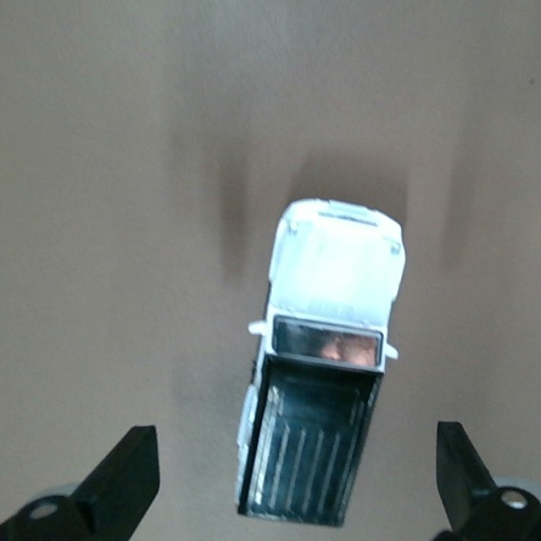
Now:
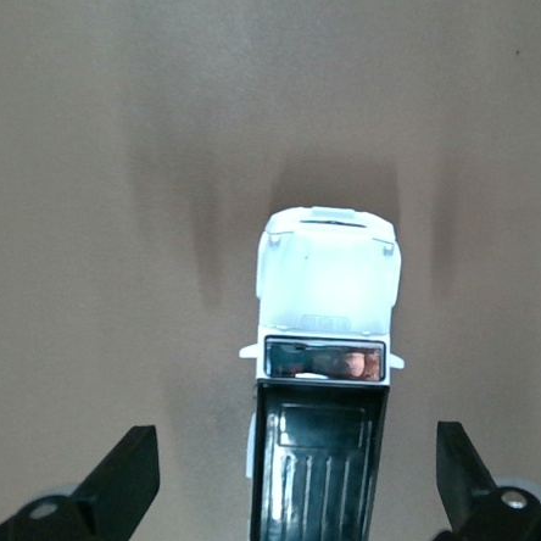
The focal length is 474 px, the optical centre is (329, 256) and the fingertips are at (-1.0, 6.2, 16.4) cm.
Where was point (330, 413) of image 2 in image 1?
[327, 391]
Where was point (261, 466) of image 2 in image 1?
[257, 433]
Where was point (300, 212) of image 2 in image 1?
[317, 204]
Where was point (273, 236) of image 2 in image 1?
[292, 225]
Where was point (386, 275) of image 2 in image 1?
[391, 271]
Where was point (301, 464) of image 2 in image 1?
[295, 435]
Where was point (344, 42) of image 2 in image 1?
[375, 51]
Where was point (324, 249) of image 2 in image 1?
[337, 241]
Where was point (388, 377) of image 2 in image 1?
[383, 364]
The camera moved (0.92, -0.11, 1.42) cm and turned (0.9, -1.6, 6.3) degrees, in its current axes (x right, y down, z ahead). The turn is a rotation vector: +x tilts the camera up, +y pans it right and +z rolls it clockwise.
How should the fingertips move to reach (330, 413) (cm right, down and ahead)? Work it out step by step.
Match in image 1: (327, 391)
Lens distortion: small
With the camera's turn undone = (327, 391) rotated by (-0.9, 1.6, -6.3) degrees = (356, 398)
Disparity in x = 356 - 330 = 26 px
Pixels from centre = 356 - 329 = 27 px
Depth = (focal length * move right - pixels from centre * move ahead) / disparity = (474 * 0.92 - 27 * 1.42) / 26 = (436.08 - 38.34) / 26 = 397.74 / 26 = 15.3 cm
Right of the camera = (x - centre x) * depth / focal length = (330 - 329) * 15.3 / 474 = 0.0 cm
Down from the camera = (y - centre y) * depth / focal length = (413 - 256) * 15.3 / 474 = 5.1 cm
From the fingertips = (right, down, depth) - fingertips = (0.0, 5.1, 15.3) - (-1.0, 6.2, 16.4) = (1.0, -1.1, -1.1) cm
Between the fingers? maybe
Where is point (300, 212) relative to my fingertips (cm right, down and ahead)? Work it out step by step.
Match in image 1: (317, 204)
Lens distortion: small
With the camera's turn undone = (317, 204) rotated by (-0.9, 1.6, -6.3) degrees = (325, 212)
Disparity in x = 325 - 300 = 25 px
Pixels from centre = 325 - 329 = -4 px
Depth = (focal length * move right - pixels from centre * move ahead) / disparity = (474 * 0.92 - (-4) * 1.42) / 25 = (436.08 - (-5.68)) / 25 = 441.76 / 25 = 17.7 cm
Right of the camera = (x - centre x) * depth / focal length = (300 - 329) * 17.7 / 474 = -1.1 cm
Down from the camera = (y - centre y) * depth / focal length = (212 - 256) * 17.7 / 474 = -1.6 cm
From the fingertips = (right, down, depth) - fingertips = (-1.1, -1.6, 17.7) - (-1.0, 6.2, 16.4) = (-0.1, -7.8, 1.3) cm
Between the fingers? no
